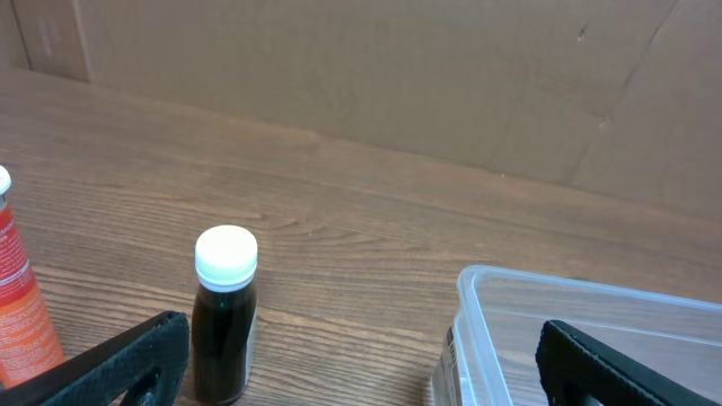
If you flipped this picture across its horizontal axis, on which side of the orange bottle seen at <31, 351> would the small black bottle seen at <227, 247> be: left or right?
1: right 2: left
1
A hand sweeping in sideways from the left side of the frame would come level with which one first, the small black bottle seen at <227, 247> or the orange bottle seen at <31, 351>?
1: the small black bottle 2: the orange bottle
2
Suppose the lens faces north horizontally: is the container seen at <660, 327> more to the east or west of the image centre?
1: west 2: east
2
